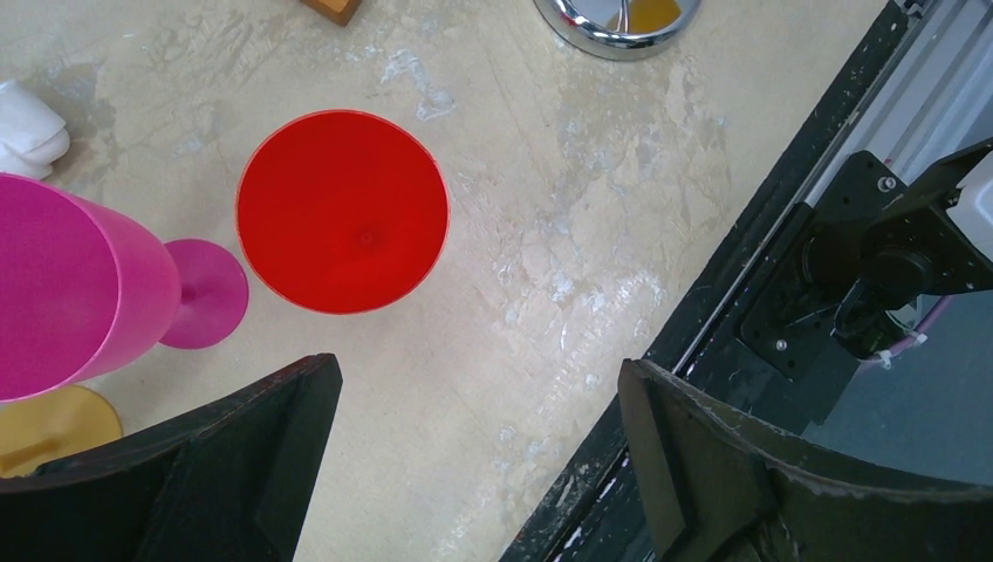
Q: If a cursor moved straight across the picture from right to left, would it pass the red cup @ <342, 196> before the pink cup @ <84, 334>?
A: yes
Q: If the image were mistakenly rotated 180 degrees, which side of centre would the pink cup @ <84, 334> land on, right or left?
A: right
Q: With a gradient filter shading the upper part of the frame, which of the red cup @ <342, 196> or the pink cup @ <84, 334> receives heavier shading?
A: the red cup
